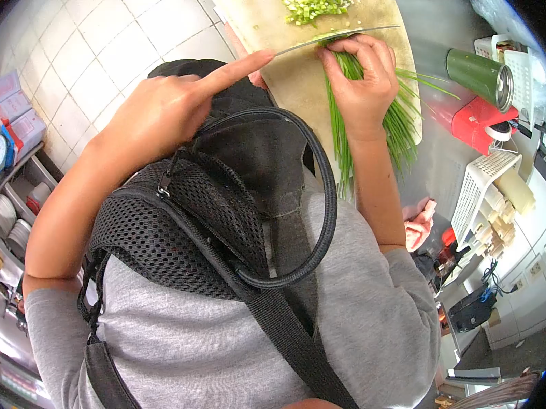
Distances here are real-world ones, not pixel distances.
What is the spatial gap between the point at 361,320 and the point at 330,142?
0.236 metres

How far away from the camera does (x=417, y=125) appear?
0.282 meters

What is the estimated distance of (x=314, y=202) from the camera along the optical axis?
0.595 feet

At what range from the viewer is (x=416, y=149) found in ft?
1.038

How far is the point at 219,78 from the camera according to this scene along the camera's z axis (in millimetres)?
145

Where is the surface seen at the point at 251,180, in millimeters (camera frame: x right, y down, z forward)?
(-22, -25, 219)

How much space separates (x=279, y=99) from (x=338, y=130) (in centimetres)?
9.5

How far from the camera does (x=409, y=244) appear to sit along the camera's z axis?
0.488 meters

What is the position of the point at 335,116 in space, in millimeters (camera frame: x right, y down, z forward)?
(84, -119, 258)

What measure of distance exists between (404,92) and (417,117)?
0.209ft

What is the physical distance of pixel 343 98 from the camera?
20.5cm

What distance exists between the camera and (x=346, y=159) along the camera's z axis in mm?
302

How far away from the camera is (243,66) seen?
0.150 meters

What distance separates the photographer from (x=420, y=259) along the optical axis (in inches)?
24.94

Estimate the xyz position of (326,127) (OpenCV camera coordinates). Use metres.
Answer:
(0.075, -0.107, 0.274)
